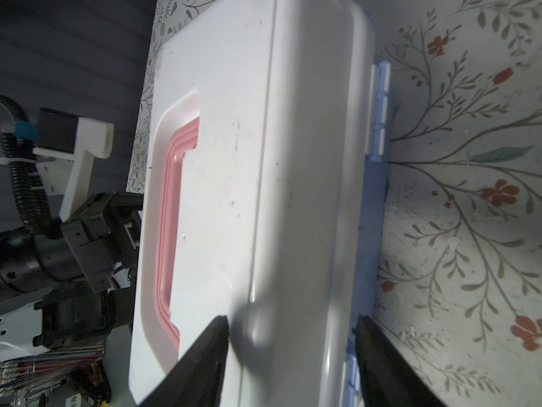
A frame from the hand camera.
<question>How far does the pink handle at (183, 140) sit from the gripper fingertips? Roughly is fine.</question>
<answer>5 inches</answer>
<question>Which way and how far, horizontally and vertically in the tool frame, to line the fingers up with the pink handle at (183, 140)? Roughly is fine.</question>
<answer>left: 3 inches and up: 2 inches</answer>
